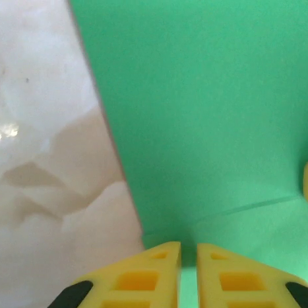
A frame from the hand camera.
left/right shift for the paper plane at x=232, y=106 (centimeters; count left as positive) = -1.5
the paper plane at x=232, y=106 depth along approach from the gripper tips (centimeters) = 2.2
